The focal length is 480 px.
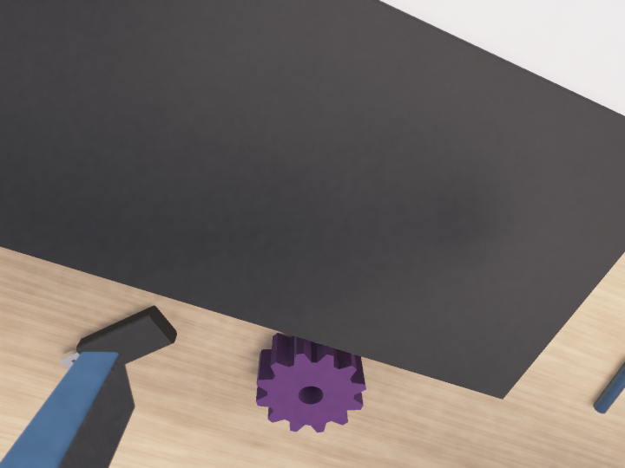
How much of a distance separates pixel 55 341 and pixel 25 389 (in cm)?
3.7

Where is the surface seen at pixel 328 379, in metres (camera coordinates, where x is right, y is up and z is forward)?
(0.007, -0.063, 0.208)

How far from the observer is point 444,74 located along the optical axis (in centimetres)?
13.0

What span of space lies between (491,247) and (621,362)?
132mm

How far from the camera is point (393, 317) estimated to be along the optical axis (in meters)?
0.17

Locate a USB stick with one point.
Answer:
(128,337)

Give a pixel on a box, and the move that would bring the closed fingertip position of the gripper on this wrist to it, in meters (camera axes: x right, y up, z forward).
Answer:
[311, 174], offset (-0.017, 0.047, 0.048)

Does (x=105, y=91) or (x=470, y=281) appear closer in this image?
(x=105, y=91)

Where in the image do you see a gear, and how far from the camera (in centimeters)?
(308,370), 20.5 centimeters

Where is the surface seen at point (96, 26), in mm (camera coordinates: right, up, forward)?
(-55, 53, 123)

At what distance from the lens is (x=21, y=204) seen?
146 mm

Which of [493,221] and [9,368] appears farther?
[9,368]

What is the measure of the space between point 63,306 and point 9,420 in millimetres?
83

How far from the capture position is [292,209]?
14.8 centimetres

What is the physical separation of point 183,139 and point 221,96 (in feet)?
0.06

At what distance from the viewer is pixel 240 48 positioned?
12.6 centimetres

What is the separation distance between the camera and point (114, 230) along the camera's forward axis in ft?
0.49

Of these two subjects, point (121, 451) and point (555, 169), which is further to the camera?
point (121, 451)

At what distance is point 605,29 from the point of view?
0.16 m

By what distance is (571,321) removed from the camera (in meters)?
0.22
